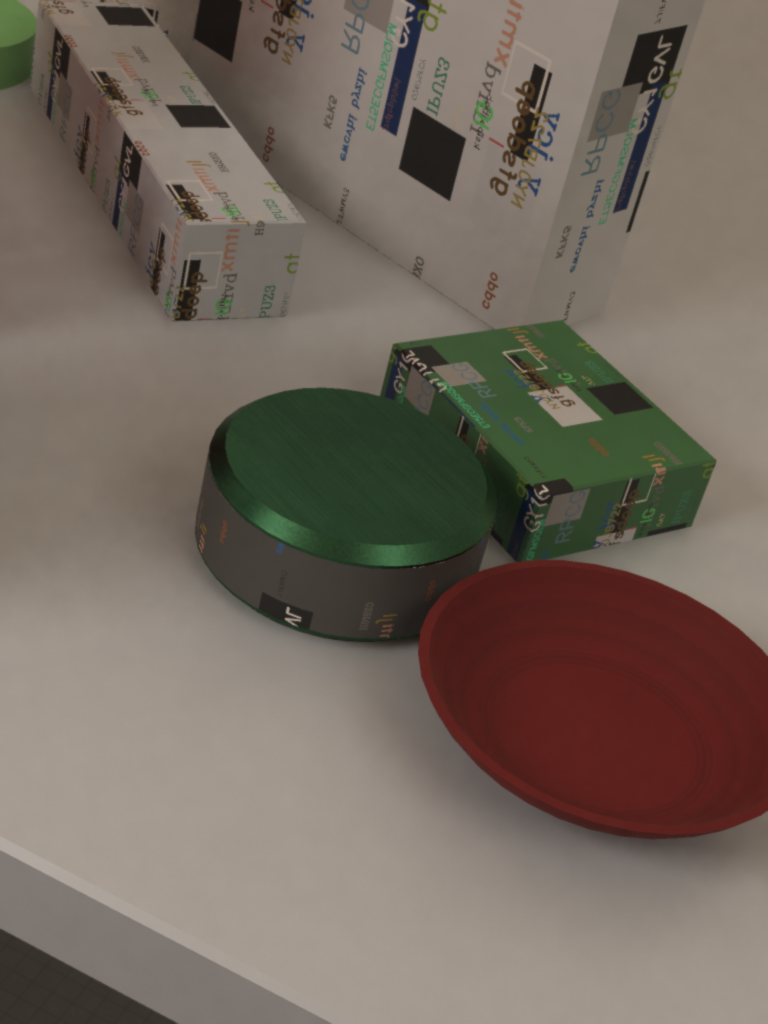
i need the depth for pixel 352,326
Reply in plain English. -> Looks like 0.659 metres.
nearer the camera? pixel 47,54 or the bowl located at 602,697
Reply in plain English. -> The bowl located at 602,697 is closer.
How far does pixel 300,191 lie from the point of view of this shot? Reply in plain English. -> I'd estimate 0.729 metres.
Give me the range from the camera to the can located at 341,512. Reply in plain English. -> It's roughly 0.505 metres from the lens.
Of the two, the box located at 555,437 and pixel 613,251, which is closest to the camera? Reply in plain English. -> The box located at 555,437 sits closer.
